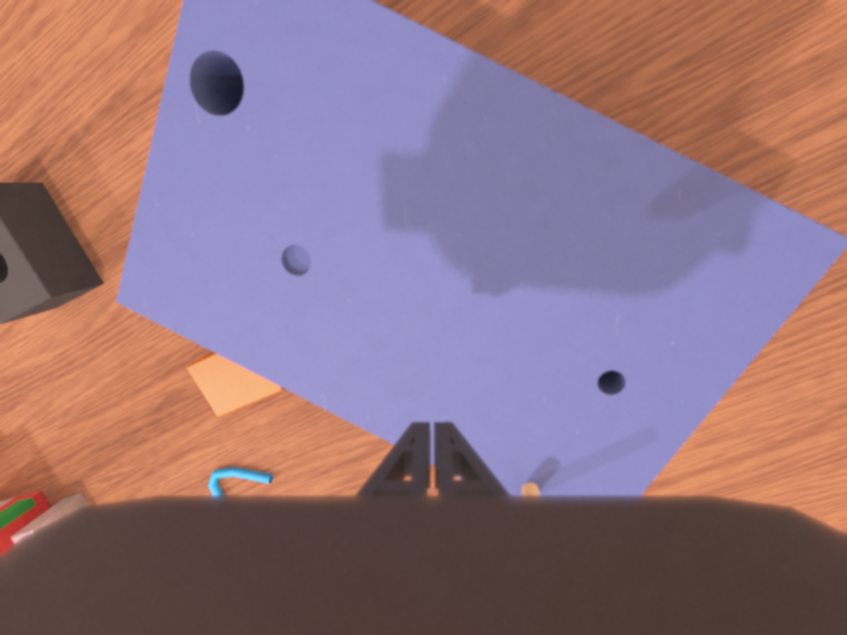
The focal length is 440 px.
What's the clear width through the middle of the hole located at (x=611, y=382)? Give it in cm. 0.9
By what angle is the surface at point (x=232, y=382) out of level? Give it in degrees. 0
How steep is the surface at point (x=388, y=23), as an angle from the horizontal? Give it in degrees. 0
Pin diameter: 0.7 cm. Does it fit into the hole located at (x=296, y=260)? yes
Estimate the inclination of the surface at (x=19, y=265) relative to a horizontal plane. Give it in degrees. 1
